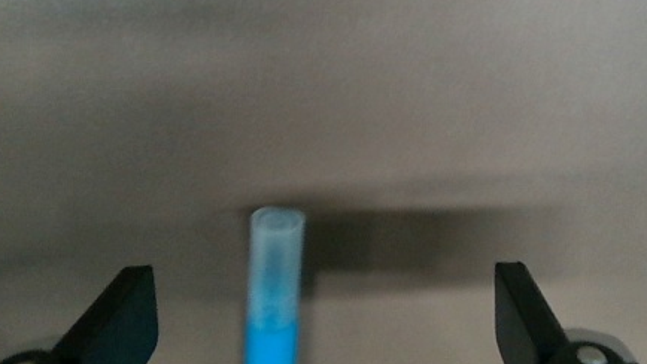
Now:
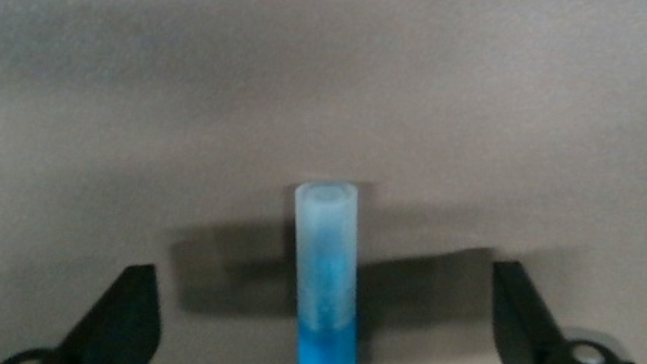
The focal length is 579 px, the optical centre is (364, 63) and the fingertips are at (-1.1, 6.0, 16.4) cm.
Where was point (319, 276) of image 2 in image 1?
[266, 288]
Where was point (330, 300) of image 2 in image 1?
[274, 307]
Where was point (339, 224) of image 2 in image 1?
[285, 249]
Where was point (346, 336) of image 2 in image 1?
[286, 336]
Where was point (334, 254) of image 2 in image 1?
[279, 271]
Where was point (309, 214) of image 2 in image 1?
[260, 238]
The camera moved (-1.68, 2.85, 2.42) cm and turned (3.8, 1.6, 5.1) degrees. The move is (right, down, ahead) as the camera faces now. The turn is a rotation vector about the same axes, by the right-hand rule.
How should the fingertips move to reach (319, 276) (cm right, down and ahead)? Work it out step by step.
Same point in image 1: (266, 288)
Lens distortion: small
Corrected for the turn = (266, 288) rotated by (-3.8, -1.6, -5.1) degrees = (269, 344)
Shift in y = 344 - 276 = 68 px
Pixels from centre = 344 - 63 = 281 px
Depth = (focal length × move down - pixels from centre × move ahead) / shift = (579 × 2.85 - 281 × 2.42) / 68 = (1650.15 - 680.02) / 68 = 970.13 / 68 = 14.3 cm
Right of the camera = (x - centre x) × depth / focal length = (319 - 364) × 14.3 / 579 = -1.1 cm
Down from the camera = (y - centre y) × depth / focal length = (276 - 63) × 14.3 / 579 = 5.3 cm
From the fingertips = (right, down, depth) - fingertips = (-1.1, 5.3, 14.3) - (-1.1, 6.0, 16.4) = (0.0, -0.7, -2.1) cm
Between the fingers? yes
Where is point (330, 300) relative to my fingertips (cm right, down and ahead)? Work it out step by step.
Same point in image 1: (274, 307)
Lens distortion: small
Corrected for the turn = (274, 307) rotated by (-3.8, -1.6, -5.1) degrees = (279, 363)
Shift in y = 363 - 300 = 63 px
Pixels from centre = 363 - 63 = 300 px
Depth = (focal length × move down - pixels from centre × move ahead) / shift = (579 × 2.85 - 300 × 2.42) / 63 = (1650.15 - 726) / 63 = 924.15 / 63 = 14.7 cm
Right of the camera = (x - centre x) × depth / focal length = (330 - 364) × 14.7 / 579 = -0.9 cm
Down from the camera = (y - centre y) × depth / focal length = (300 - 63) × 14.7 / 579 = 6.0 cm
From the fingertips = (right, down, depth) - fingertips = (-0.9, 6.0, 14.7) - (-1.1, 6.0, 16.4) = (0.2, 0.0, -1.7) cm
Between the fingers? yes
